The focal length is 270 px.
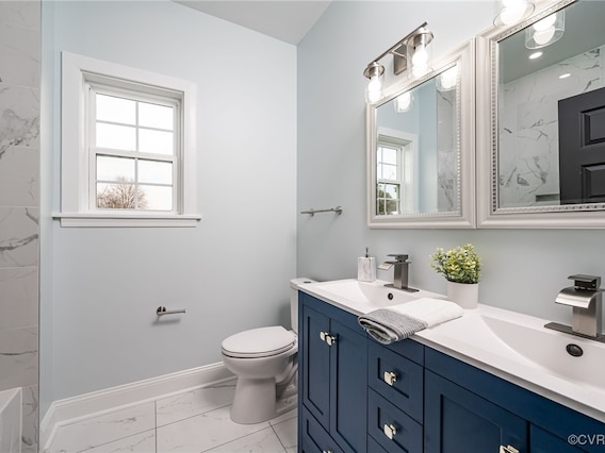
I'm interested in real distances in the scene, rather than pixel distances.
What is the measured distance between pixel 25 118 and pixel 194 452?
182cm

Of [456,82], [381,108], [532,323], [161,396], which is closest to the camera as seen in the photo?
[532,323]

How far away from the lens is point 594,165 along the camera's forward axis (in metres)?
0.80

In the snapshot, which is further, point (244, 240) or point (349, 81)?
point (244, 240)

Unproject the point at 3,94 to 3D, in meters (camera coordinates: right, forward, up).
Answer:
(-1.35, 1.19, 0.60)

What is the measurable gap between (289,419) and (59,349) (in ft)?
4.65

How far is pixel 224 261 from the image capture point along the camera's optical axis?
2.04m

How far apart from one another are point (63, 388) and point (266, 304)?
52.2 inches

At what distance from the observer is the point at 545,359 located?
2.52ft

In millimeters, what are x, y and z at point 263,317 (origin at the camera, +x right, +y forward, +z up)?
(-316, 2190, -730)

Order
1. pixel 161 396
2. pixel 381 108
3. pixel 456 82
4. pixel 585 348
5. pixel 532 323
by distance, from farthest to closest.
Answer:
pixel 161 396 → pixel 381 108 → pixel 456 82 → pixel 532 323 → pixel 585 348

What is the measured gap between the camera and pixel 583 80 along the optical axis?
2.70 ft

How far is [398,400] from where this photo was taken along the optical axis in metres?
0.80

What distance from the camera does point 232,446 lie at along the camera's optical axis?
4.69 ft

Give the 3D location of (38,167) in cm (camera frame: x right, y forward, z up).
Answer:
(-123, 124, 28)

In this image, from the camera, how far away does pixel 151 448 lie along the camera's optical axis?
4.59 ft

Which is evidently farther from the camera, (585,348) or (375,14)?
(375,14)

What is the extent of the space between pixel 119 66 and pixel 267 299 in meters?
1.90

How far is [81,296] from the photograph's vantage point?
5.27 feet

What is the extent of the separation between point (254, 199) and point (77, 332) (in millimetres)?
1397

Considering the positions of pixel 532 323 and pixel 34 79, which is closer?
pixel 532 323

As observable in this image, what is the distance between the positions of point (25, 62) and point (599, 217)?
226cm

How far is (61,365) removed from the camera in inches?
61.6
